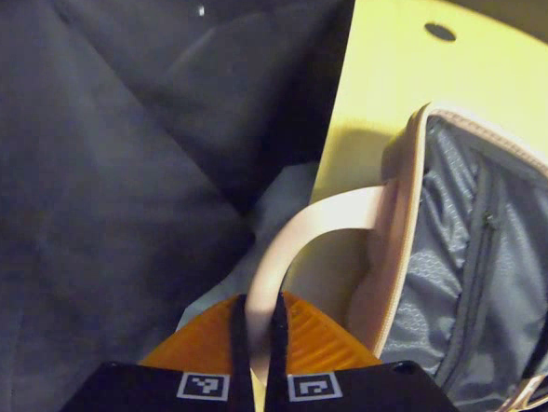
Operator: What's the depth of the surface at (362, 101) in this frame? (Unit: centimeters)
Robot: 26.9
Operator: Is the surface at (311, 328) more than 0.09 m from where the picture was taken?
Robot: yep
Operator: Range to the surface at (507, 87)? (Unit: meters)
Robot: 0.266
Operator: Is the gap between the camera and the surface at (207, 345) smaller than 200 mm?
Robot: yep
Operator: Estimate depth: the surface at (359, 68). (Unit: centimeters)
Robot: 28.3
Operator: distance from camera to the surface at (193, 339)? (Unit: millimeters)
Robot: 108
